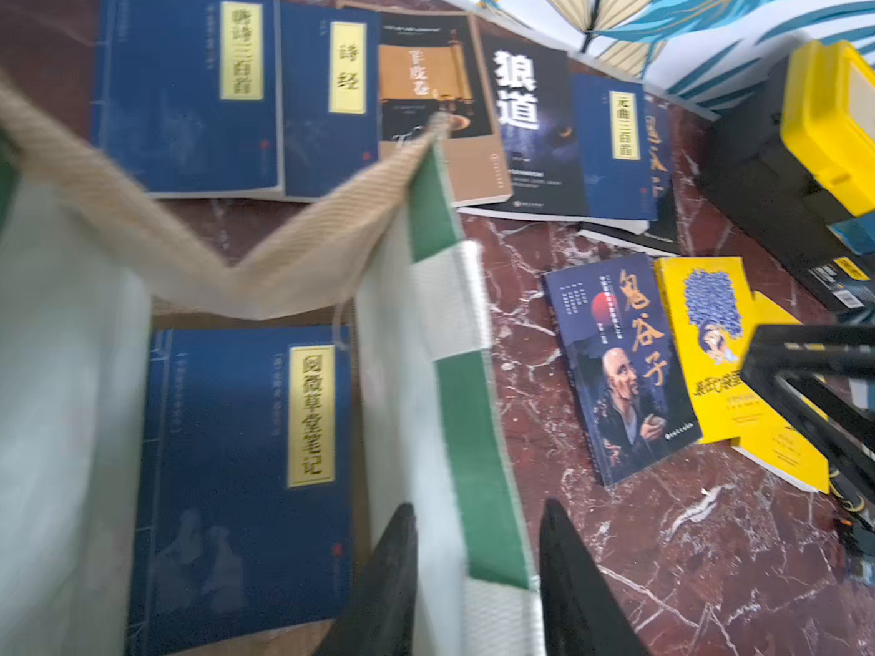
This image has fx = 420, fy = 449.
Query: Scanning the picture right to left like Arabic text, which would you reach first, the blue book near column 185, row 98 or the navy book near column 606, row 301?
Result: the navy book
Query: If the navy book near column 606, row 301 were shoved straight toward the blue book near column 185, row 98, which way would it slide in the camera's view, left or right?
Result: left
